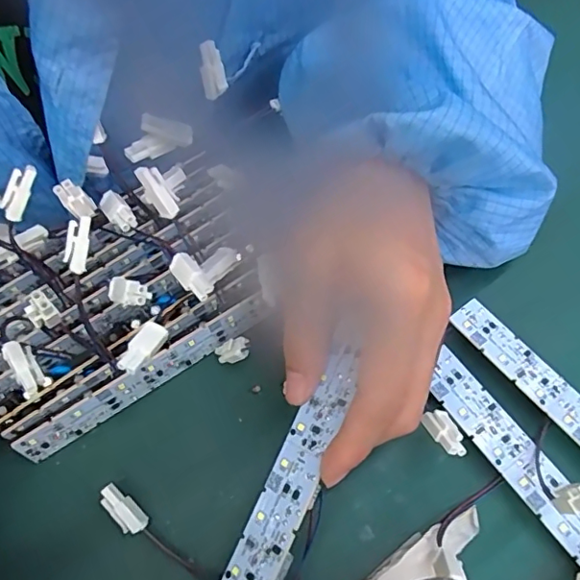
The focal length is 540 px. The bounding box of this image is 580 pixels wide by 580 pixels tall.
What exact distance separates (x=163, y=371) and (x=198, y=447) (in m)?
0.043

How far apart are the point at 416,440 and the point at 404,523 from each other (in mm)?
40

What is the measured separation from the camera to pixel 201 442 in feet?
0.906

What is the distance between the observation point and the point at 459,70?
269mm

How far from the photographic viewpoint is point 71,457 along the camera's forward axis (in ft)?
0.896

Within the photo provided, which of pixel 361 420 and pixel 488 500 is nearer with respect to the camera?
pixel 361 420

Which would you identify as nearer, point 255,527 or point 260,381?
point 255,527

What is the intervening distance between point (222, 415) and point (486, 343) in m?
0.141

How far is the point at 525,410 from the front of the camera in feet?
0.876

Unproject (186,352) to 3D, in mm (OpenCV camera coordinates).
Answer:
(-54, 33, 280)

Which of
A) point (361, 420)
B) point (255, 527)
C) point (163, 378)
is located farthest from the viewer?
point (163, 378)

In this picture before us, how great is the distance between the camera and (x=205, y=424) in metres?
0.280

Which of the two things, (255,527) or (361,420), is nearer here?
(361,420)

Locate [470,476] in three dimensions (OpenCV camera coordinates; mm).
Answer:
(87, 90, 259)

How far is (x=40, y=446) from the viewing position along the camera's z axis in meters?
0.262

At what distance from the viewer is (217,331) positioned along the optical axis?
0.283m

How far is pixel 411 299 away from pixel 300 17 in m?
0.213

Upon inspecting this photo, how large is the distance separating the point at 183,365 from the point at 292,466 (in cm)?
8.8

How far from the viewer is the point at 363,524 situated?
25.4 centimetres

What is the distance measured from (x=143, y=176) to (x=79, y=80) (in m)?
0.053

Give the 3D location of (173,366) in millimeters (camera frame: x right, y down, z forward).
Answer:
(-61, 40, 281)

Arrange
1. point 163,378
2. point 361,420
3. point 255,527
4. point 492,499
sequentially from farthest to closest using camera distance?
point 163,378
point 492,499
point 255,527
point 361,420

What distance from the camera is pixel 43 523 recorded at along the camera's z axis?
10.49 inches
